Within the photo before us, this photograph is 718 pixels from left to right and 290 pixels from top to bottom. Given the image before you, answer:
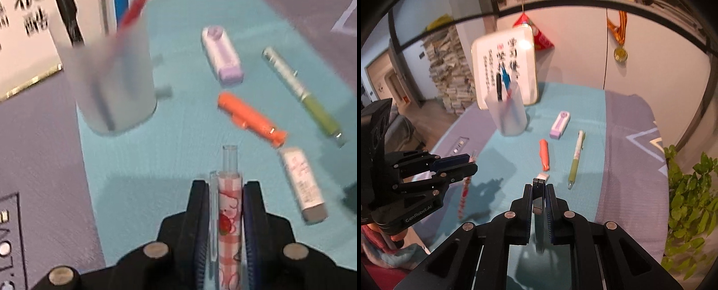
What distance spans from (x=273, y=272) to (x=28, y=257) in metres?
0.191

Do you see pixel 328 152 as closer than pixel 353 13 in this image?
Yes

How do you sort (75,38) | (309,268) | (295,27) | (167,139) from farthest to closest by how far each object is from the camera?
(295,27) > (167,139) > (75,38) > (309,268)

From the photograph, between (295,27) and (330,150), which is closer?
(330,150)

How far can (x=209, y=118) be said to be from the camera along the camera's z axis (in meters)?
0.261

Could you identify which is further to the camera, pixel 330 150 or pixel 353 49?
pixel 353 49

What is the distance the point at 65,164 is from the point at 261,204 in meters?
0.187

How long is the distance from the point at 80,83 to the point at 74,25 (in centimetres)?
4.6

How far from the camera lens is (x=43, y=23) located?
284 millimetres

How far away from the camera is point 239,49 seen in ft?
1.018

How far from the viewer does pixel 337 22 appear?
33.2cm

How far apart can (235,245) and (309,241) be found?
0.104m

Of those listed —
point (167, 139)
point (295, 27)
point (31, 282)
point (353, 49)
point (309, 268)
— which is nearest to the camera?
point (309, 268)

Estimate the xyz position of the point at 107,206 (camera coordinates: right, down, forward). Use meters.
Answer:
(-0.053, 0.045, 0.221)

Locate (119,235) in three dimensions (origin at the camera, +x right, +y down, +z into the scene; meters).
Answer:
(-0.042, 0.063, 0.207)

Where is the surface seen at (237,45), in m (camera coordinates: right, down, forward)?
(0.062, -0.106, 0.314)

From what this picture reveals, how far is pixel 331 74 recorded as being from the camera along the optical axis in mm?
280

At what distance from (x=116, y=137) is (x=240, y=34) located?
0.181m

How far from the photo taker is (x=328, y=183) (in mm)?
213

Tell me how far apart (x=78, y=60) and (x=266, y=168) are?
0.156 metres

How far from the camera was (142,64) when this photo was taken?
224 mm

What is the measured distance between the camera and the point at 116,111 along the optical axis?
0.241 m

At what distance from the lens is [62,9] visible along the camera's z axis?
20.7 centimetres
